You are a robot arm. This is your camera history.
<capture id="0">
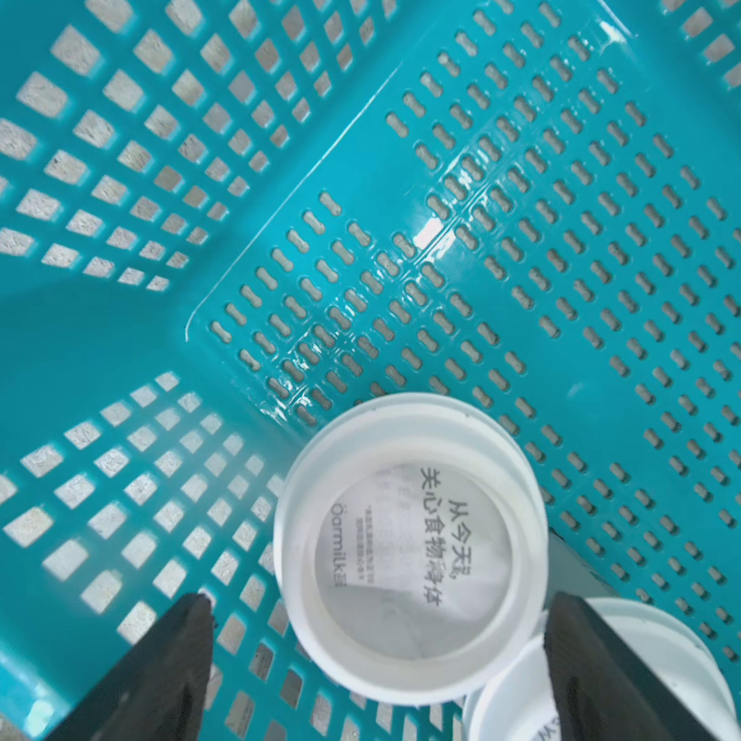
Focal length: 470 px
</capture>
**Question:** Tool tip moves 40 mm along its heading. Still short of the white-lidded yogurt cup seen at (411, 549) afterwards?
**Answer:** No.

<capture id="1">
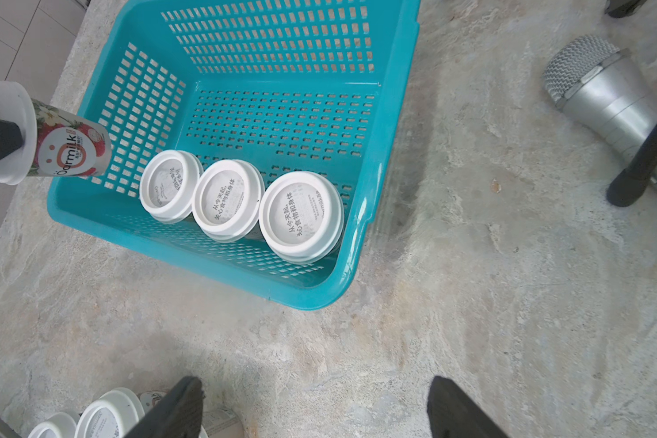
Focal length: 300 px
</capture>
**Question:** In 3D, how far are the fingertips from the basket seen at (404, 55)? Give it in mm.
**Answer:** 207 mm.

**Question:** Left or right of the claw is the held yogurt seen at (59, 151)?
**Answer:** Left.

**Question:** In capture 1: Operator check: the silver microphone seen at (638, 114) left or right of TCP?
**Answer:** Right.

